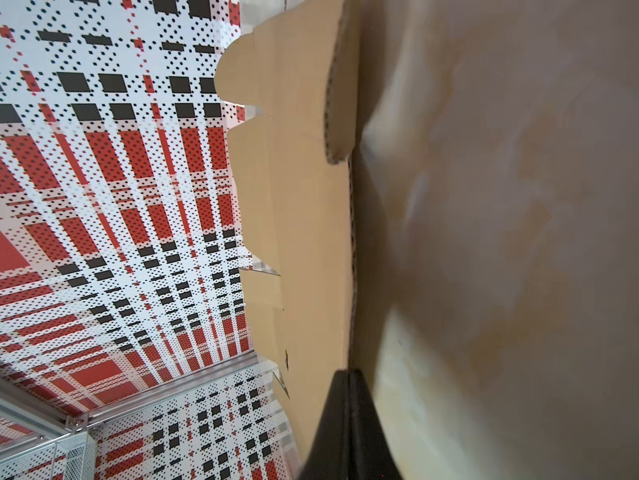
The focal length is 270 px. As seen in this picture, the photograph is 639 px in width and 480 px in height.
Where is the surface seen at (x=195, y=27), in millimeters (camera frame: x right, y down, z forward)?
(-142, -230, 320)

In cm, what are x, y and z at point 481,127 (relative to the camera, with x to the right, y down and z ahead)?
(3.9, -2.5, 6.0)

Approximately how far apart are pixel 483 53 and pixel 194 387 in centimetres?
93.8

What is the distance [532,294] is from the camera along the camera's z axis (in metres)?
0.056

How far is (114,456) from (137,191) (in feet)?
2.141

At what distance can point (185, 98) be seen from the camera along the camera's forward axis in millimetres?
366

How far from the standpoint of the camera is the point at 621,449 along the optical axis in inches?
1.81

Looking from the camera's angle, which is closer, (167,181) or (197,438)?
(167,181)

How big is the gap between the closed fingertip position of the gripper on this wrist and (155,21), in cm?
39.1

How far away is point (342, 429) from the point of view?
0.069 m

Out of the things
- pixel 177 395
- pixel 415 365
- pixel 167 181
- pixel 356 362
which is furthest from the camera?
pixel 177 395

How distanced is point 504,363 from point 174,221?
0.511 metres

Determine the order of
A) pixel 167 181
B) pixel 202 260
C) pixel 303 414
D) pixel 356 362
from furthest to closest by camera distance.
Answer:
pixel 202 260, pixel 167 181, pixel 303 414, pixel 356 362

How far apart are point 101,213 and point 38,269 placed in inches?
4.91

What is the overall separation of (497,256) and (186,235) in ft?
1.734

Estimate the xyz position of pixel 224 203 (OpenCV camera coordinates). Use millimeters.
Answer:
(-167, -62, 498)

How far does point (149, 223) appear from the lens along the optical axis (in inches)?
18.27

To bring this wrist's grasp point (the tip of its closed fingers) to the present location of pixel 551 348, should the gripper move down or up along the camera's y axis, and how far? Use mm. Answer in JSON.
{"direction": "up", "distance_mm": 26}

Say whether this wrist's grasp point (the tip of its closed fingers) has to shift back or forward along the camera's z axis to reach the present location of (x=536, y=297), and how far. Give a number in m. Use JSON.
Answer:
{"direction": "back", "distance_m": 0.040}

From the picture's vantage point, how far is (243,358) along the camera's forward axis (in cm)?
86.0

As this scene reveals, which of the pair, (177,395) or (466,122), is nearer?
(466,122)

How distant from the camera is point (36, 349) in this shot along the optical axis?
53.1 cm

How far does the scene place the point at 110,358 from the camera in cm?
63.4

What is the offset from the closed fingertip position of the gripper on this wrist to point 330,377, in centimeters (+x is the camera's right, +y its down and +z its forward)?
(0.0, 3.4, 8.0)

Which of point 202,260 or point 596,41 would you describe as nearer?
point 596,41

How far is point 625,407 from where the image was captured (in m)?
0.044

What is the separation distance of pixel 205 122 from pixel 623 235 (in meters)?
0.440
